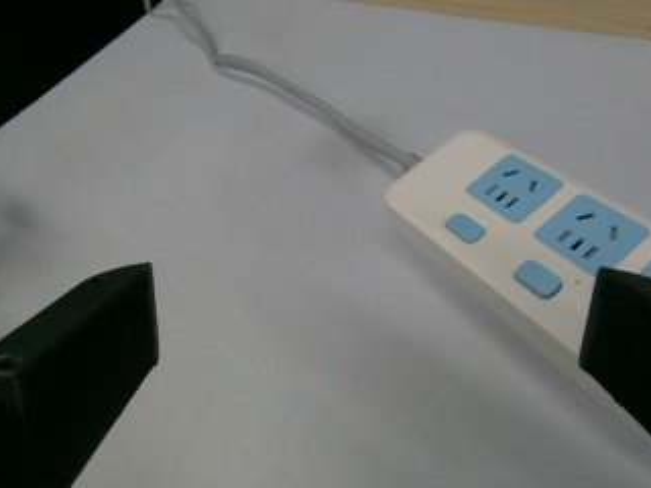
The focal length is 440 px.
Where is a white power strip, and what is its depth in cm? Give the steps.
Location: (521, 232)
Endpoints: (513, 328), (614, 204)
Apparent size = √((614 − 513)² + (328 − 204)²) = 160 px
Actual size ≈ 7.3 cm
Distance from the camera = focal length × actual size ÷ apparent size = 440 × 7.3 ÷ 160 = 20.1 cm
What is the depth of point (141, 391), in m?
0.25
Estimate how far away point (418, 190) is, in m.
0.24
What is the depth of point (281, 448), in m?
0.21
